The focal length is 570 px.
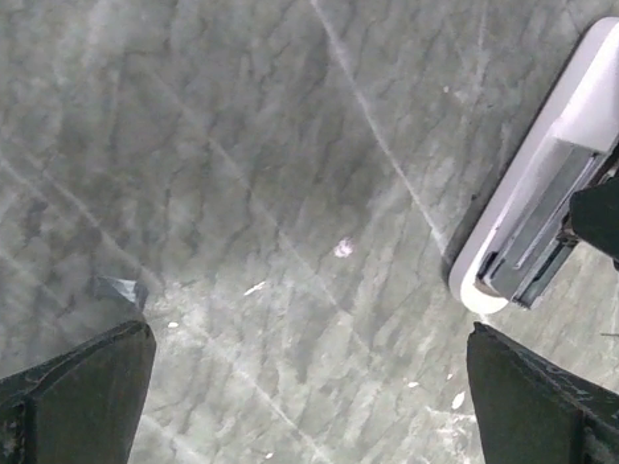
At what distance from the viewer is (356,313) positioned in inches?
7.24

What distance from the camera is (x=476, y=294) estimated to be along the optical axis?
0.20 meters

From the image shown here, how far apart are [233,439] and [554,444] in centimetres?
11.7

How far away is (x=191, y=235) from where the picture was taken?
0.490 ft

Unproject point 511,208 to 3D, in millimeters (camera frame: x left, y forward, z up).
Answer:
(-67, 189, 8)

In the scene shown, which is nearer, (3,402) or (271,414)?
(3,402)

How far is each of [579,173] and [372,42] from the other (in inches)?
3.18

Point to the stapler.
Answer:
[562,189]

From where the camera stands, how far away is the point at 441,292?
198 mm

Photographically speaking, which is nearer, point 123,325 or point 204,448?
point 123,325

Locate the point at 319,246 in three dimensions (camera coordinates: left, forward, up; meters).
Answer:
(-0.003, 0.168, -0.004)

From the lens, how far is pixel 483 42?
169mm

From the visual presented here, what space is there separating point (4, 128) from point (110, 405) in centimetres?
6.3

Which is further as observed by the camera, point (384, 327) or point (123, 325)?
point (384, 327)

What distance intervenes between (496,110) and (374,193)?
0.05 metres

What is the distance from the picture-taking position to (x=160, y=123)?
0.448 ft

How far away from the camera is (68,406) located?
0.339 feet

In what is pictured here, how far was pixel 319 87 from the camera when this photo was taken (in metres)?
0.15
